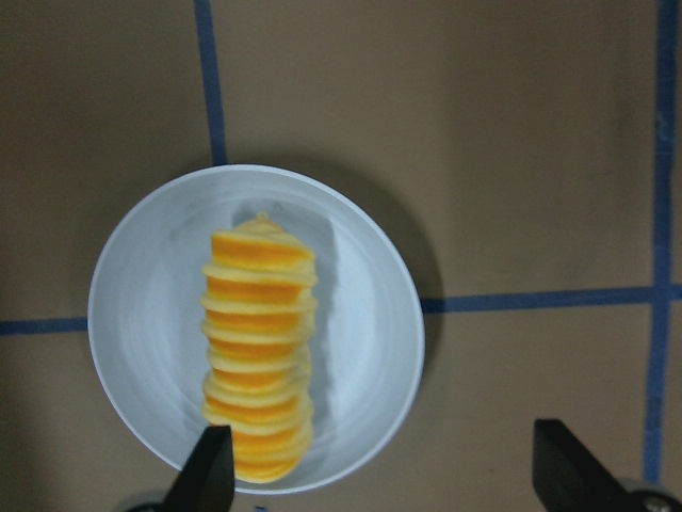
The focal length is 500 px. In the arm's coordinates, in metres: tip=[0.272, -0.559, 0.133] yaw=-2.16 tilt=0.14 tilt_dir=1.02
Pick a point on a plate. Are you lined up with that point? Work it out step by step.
Plate: pixel (145, 314)
Spot straight below the gripper: (396, 330)
Gap right in the image ≈ -0.159 m
Gap up in the image ≈ 0.006 m
Image right, in the arm's axes = (cos(yaw), sin(yaw)) = (cos(-2.16), sin(-2.16)) = (-0.556, -0.831)
Image up, in the arm's axes = (-sin(yaw), cos(yaw)) = (0.831, -0.556)
Move = gap right × image right + gap up × image up = -0.159 × (-0.556, -0.831) + 0.006 × (0.831, -0.556) = (0.093, 0.129) m
New position = tip + move = (0.272, -0.559) + (0.093, 0.129) = (0.365, -0.430) m
Length of the move = √(0.093² + 0.129²) = 0.159 m
Lined up (within 0.02 m)? 0.159 ≥ 0.02, so no
